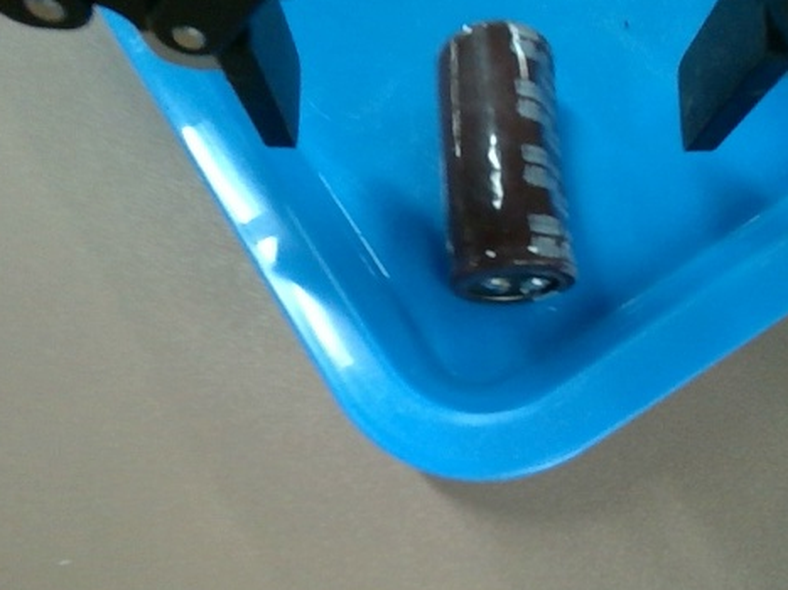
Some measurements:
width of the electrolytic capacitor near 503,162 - 1.0 inches
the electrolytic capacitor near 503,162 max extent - 2.5 inches
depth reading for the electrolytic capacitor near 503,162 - 5.7 inches
